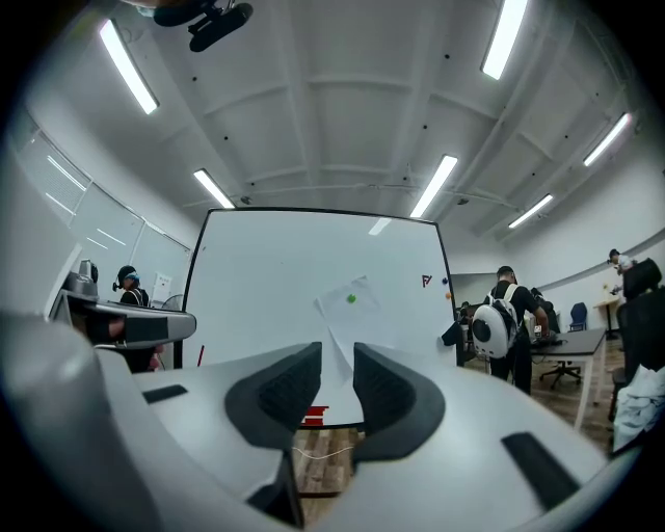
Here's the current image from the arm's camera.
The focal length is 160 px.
Operator: From the camera, how far is the spot at (378, 177)? Reply in plain English.
Robot: Seen from the camera, the spot at (378, 177) lies at a depth of 293.1 centimeters.
Operator: Does the gap between the lens and the paper seen at (352, 309) exceed 99 centimeters? True or false?
Robot: False.
Operator: Is the spot at (356, 255) located more distant from the camera compared to the spot at (419, 151)? True or false?
Robot: False.
